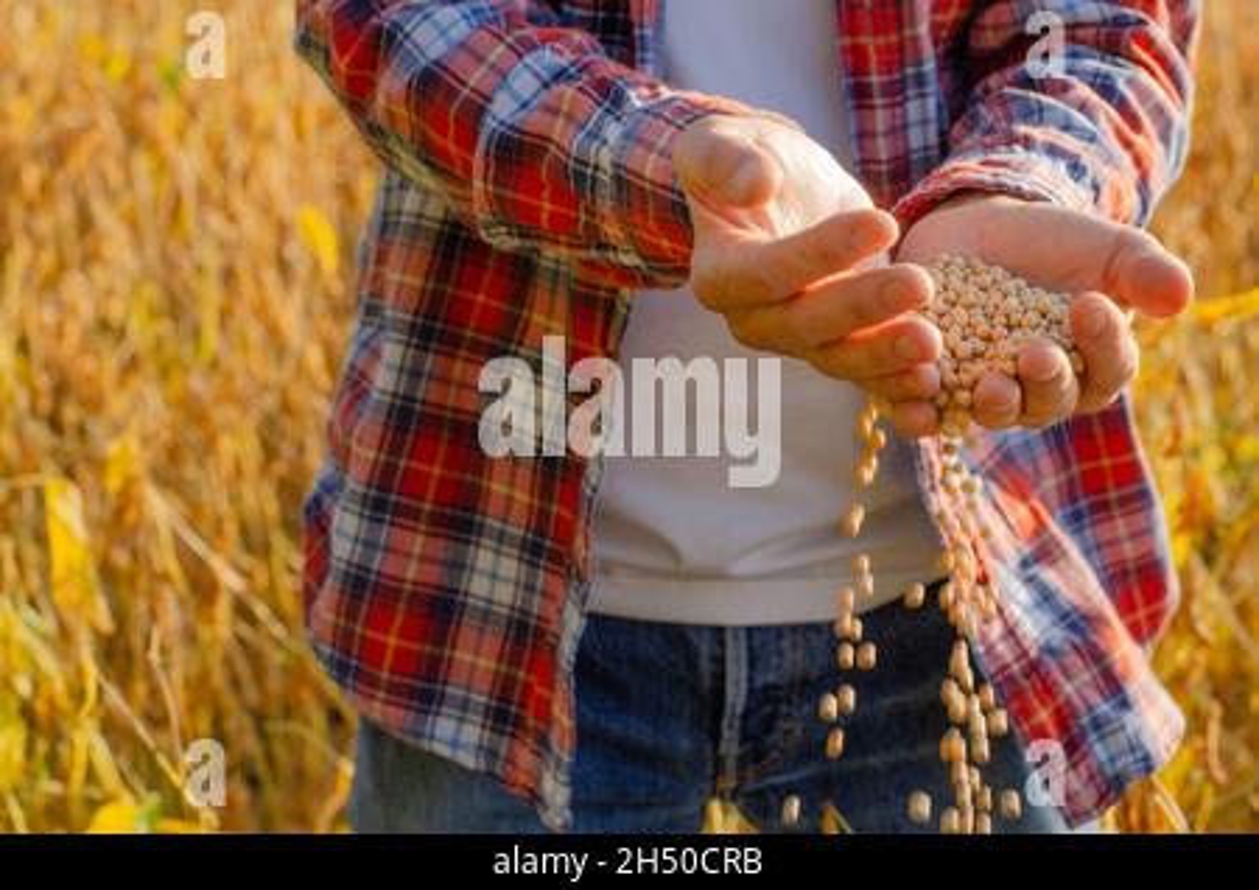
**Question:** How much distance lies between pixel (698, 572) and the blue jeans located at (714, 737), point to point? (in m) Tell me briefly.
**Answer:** Around 0.12 m, point to point.

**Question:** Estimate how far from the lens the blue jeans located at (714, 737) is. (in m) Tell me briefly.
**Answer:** About 2.08 m from the camera.

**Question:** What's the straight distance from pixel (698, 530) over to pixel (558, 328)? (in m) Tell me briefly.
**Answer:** Close to 0.15 m.

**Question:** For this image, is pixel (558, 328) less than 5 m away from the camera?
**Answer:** yes

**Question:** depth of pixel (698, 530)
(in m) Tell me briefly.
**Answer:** 2.02 m or so.

